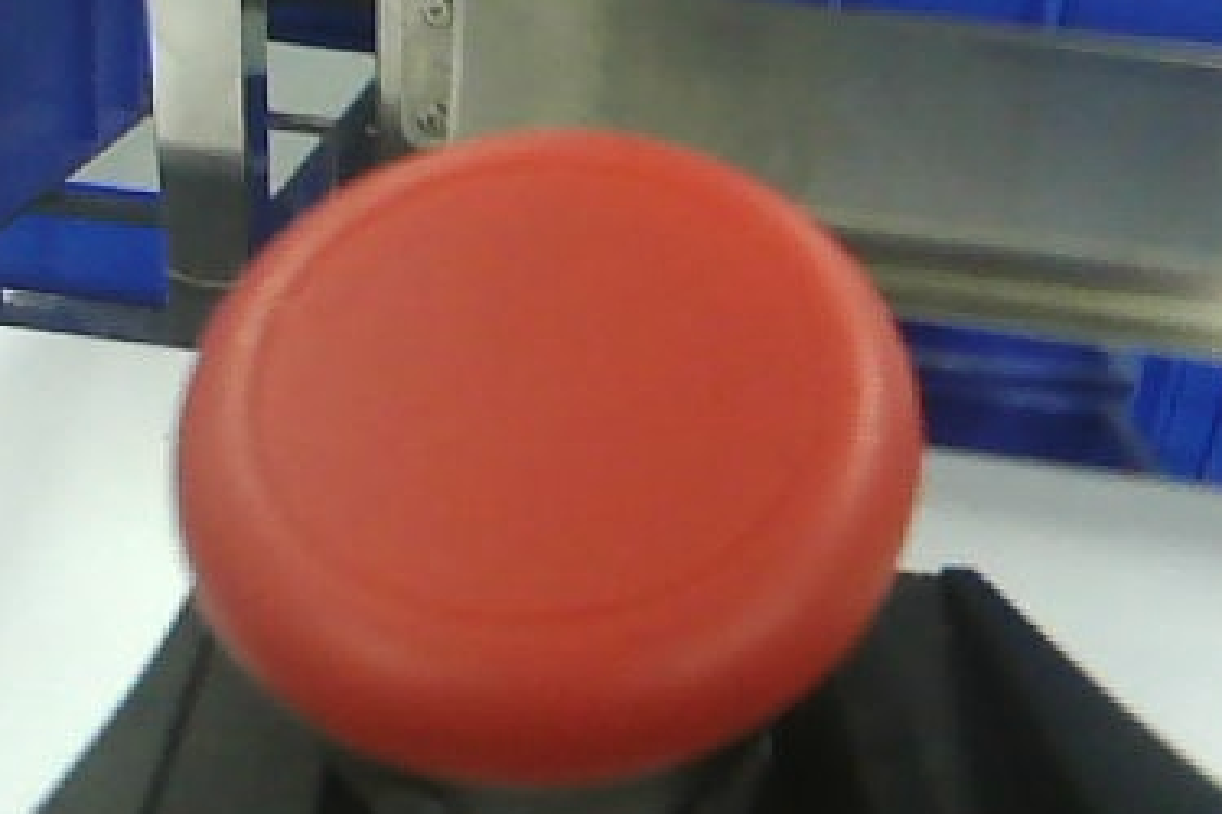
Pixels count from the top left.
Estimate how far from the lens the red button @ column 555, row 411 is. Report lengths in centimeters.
Estimated at 7.9 centimeters.
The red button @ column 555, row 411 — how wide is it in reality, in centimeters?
roughly 3.6 centimeters
